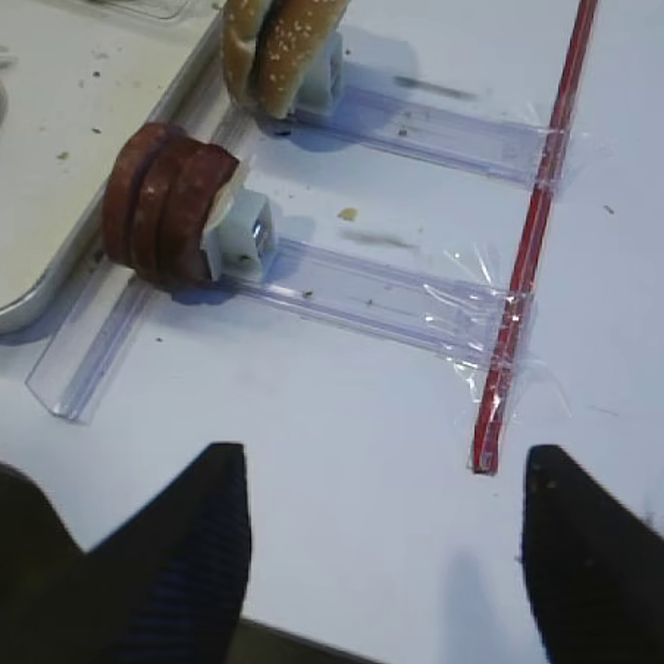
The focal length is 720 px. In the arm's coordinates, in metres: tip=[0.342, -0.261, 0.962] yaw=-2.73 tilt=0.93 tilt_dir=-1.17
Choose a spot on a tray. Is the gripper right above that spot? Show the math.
Tray: at (3, 224)
Going straight down, the gripper lands at: (375, 607)
Offset right in the image ~ -0.177 m
Offset up in the image ~ 0.165 m
Image right, in the arm's axes = (cos(yaw), sin(yaw)) = (cos(-2.73), sin(-2.73)) = (-0.916, -0.400)
Image up, in the arm's axes = (-sin(yaw), cos(yaw)) = (0.400, -0.916)
Move = offset right * image right + offset up * image up = -0.177 * (-0.916, -0.400) + 0.165 * (0.400, -0.916) = (0.228, -0.080) m
New position = tip + move = (0.342, -0.261) + (0.228, -0.080) = (0.570, -0.341) m
Length of the move = sqrt(0.228**2 + (-0.080)**2) = 0.242 m
Lined up (within 0.02 m)? 0.242 >= 0.02, so no
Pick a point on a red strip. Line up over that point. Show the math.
Red strip: at (489, 425)
Going straight down, the gripper lands at: (375, 607)
Offset right in the image ~ 0.046 m
Offset up in the image ~ 0.071 m
Image right, in the arm's axes = (cos(yaw), sin(yaw)) = (cos(-2.73), sin(-2.73)) = (-0.916, -0.400)
Image up, in the arm's axes = (-sin(yaw), cos(yaw)) = (0.400, -0.916)
Move = offset right * image right + offset up * image up = 0.046 * (-0.916, -0.400) + 0.071 * (0.400, -0.916) = (-0.014, -0.083) m
New position = tip + move = (0.342, -0.261) + (-0.014, -0.083) = (0.328, -0.344) m
Length of the move = sqrt((-0.014)**2 + (-0.083)**2) = 0.084 m
Already lined up (within 0.02 m)? 0.084 >= 0.02, so no
